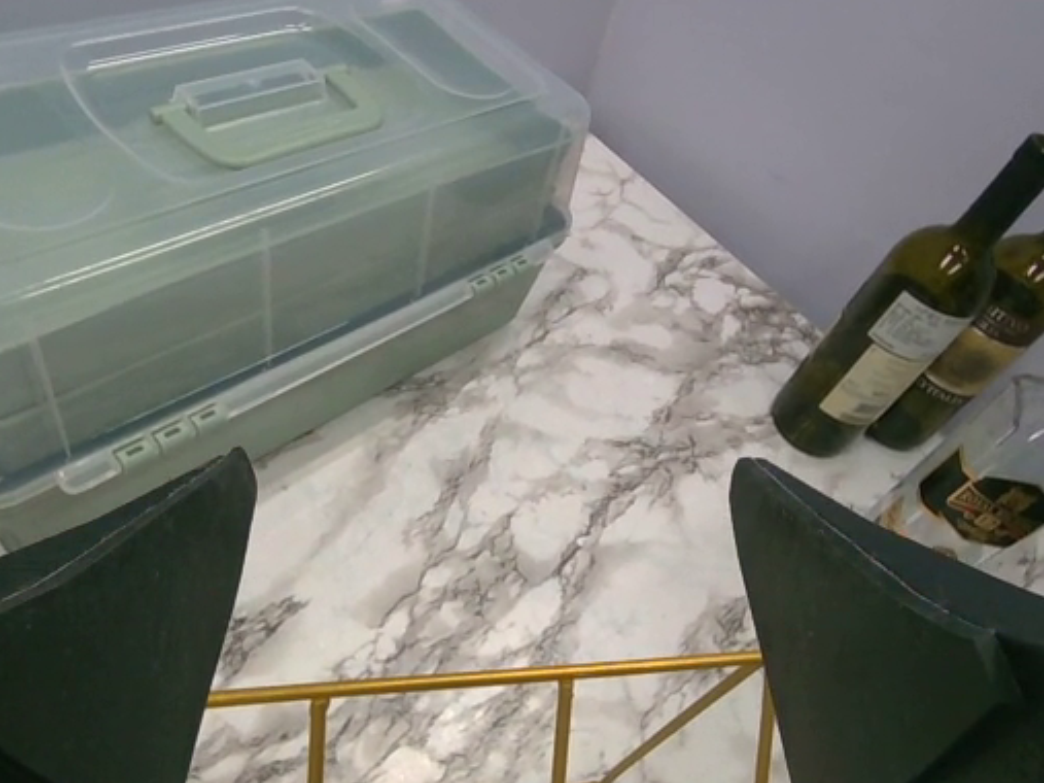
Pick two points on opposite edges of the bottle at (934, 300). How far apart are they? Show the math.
Physical size ≈ 7.0 cm
Endpoints: (886, 259), (964, 326)
Apparent size = √((964 − 886)² + (326 − 259)²) = 103 px
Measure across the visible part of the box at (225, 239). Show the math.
Physical size ≈ 26.7 cm
Endpoints: (189, 9), (259, 451)
Apparent size = √((259 − 189)² + (451 − 9)²) = 448 px
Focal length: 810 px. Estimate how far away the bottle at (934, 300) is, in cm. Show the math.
Depth = focal length × physical size / apparent size = 810 × 7.0 / 103 = 55.0 cm
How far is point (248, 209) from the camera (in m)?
0.386
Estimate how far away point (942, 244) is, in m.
0.542
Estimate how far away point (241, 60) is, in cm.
46.1
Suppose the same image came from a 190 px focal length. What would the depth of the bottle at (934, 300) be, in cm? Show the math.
Depth = focal length × physical size / apparent size = 190 × 7.0 / 103 = 12.9 cm
